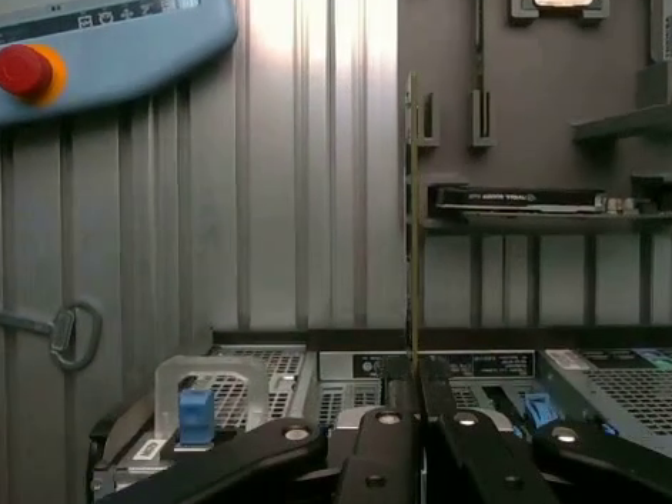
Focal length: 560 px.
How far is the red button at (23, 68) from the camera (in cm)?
32.0
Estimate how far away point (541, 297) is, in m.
0.389
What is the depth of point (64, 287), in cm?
37.8
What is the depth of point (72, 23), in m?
0.342
